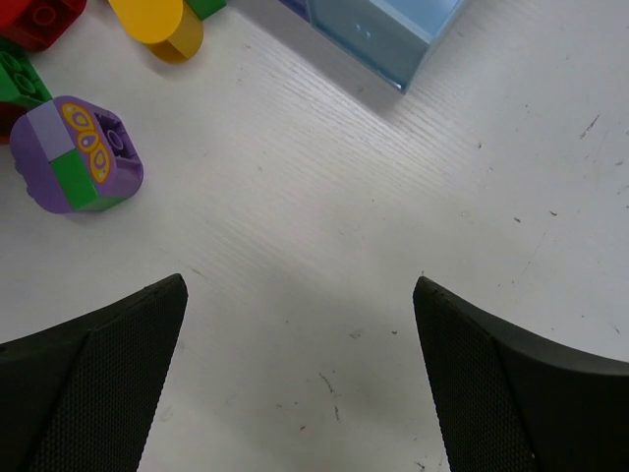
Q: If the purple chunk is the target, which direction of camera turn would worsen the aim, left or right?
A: Right.
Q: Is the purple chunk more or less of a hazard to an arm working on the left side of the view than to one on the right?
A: More.
